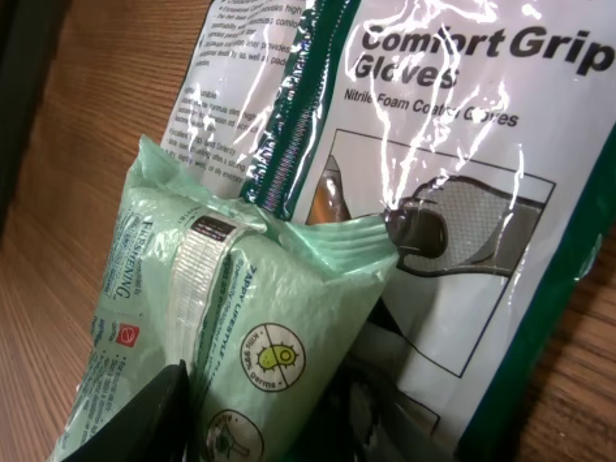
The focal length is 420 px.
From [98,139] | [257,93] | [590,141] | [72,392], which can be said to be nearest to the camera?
[590,141]

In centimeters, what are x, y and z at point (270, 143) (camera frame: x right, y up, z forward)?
(-1.1, 2.4, 11.8)

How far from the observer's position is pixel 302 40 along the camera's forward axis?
116mm

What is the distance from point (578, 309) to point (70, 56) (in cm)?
31.5

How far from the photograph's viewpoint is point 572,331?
8.0 cm

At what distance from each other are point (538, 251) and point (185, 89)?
12.3 centimetres

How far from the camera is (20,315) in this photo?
0.847ft

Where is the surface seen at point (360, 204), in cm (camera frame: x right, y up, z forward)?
(1.1, 0.6, 9.7)

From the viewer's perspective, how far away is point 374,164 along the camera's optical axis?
0.096m

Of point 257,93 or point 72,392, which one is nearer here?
point 257,93

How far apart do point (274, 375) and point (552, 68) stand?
0.242 feet

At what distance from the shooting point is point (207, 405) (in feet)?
0.270

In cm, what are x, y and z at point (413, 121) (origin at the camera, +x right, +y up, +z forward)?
(2.2, 2.3, 9.1)

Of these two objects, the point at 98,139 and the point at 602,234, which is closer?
the point at 602,234

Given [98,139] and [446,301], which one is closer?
[446,301]

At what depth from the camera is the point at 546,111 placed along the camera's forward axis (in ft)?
0.253

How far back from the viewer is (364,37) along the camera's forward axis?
0.337 feet

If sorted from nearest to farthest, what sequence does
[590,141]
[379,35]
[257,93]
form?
[590,141]
[379,35]
[257,93]

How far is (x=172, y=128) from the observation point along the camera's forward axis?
0.491ft

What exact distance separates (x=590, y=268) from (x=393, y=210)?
3.6cm

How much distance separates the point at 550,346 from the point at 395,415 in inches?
1.32

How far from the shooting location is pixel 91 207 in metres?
0.214

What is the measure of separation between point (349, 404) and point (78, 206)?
0.200m
